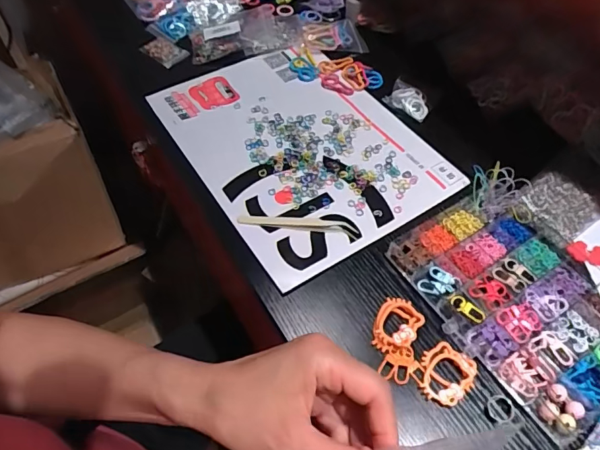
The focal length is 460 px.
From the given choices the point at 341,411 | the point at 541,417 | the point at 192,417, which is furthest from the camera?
the point at 541,417

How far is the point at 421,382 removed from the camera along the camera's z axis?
1.228 ft

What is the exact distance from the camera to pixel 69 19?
0.797 metres

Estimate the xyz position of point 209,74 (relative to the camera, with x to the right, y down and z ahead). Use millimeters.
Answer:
(-119, -198, 604)

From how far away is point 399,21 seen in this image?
64.8 cm

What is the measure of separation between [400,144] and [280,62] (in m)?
0.218

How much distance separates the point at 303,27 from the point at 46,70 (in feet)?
1.742

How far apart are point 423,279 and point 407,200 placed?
95 mm

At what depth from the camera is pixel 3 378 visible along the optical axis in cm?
34.2

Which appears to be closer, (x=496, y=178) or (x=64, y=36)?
(x=496, y=178)

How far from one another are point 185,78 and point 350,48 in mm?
233

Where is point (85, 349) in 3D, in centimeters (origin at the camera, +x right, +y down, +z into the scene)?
(-15.8, 9.1, 33.8)

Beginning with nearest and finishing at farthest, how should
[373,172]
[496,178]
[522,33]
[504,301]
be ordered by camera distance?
[504,301]
[496,178]
[373,172]
[522,33]

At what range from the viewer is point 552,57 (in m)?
0.549

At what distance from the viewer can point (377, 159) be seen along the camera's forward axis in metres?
0.518

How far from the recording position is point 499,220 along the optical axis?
461mm

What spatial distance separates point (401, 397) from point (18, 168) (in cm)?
80.7

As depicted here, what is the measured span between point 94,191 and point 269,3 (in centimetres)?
51.8

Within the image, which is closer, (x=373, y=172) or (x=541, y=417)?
(x=541, y=417)

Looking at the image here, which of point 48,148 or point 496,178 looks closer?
point 496,178

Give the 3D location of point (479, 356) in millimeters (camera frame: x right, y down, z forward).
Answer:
(150, 110, 385)

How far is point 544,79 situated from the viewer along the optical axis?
0.547 meters

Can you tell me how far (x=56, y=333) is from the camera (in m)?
0.358
